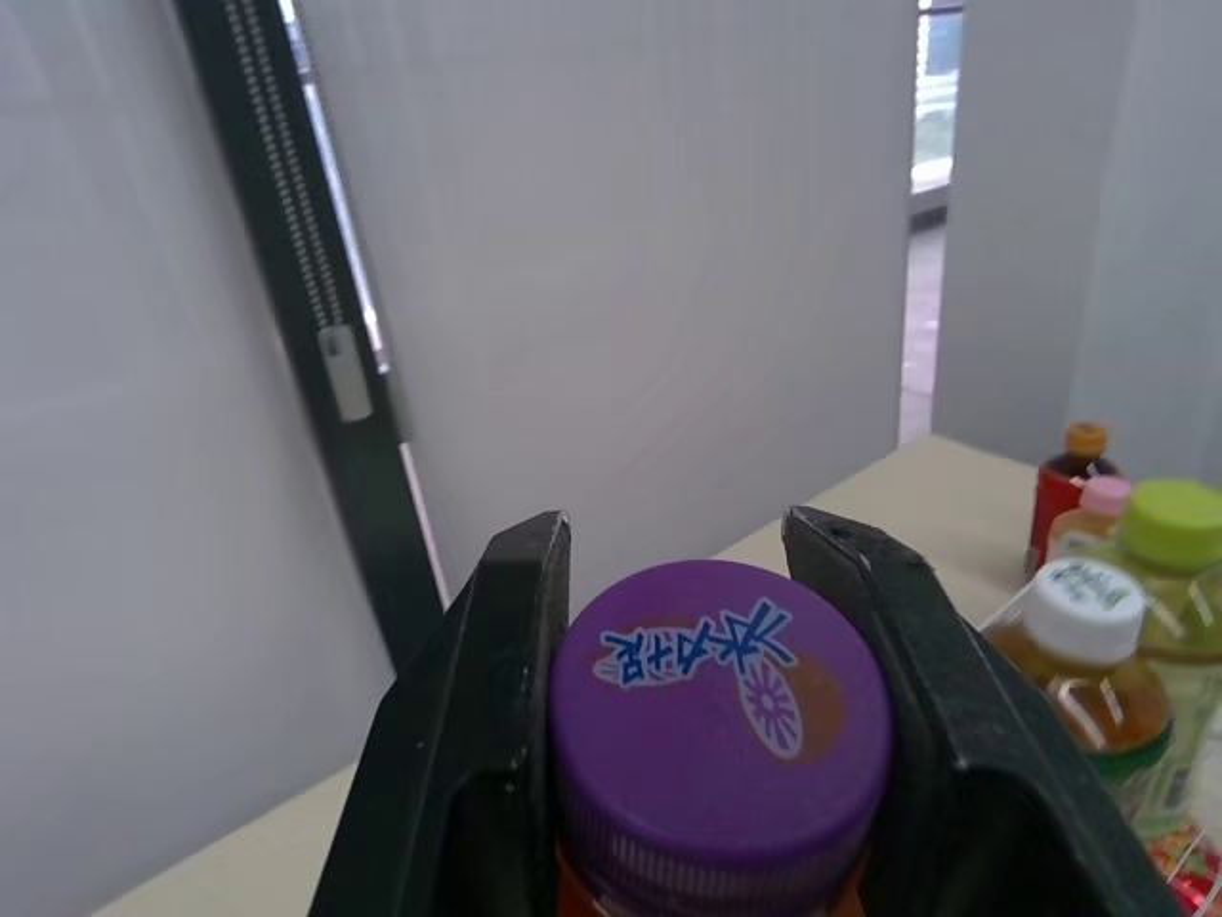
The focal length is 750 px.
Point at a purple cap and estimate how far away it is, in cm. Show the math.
Pixel: (722, 707)
Opposite edges: (552, 739), (890, 739)
Span in pixels = 890 - 552 = 338 px
Physical span ≈ 2.9 cm
Depth = focal length * physical span / span in pixels = 750 * 2.9 / 338 = 6.4 cm
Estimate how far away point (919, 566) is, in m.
0.077
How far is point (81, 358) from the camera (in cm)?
51.3
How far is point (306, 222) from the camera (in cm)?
55.8
